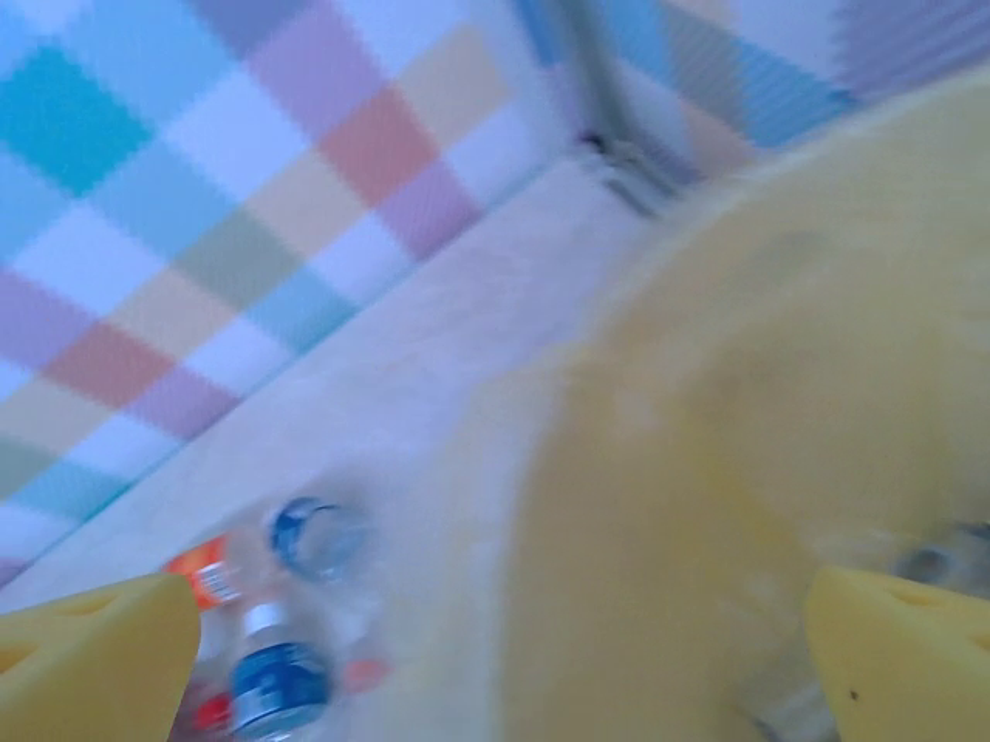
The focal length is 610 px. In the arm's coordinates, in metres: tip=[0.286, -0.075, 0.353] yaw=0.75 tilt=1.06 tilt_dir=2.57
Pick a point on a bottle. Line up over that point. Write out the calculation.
Bottle: at (280, 676)
Where the gripper would land: (721, 702)
Gap right in the image ≈ -0.304 m
Gap up in the image ≈ 0.024 m
Image right, in the arm's axes = (cos(yaw), sin(yaw)) = (cos(0.75), sin(0.75)) = (0.732, 0.682)
Image up, in the arm's axes = (-sin(yaw), cos(yaw)) = (-0.682, 0.732)
Move = gap right * image right + gap up * image up = -0.304 * (0.732, 0.682) + 0.024 * (-0.682, 0.732) = (-0.239, -0.190) m
Target = tip + move = (0.286, -0.075) + (-0.239, -0.190) = (0.047, -0.265) m
Length of the move = sqrt((-0.239)^2 + (-0.190)^2) = 0.305 m
Already lined up (within 0.02 m)? 0.305 >= 0.02, so no
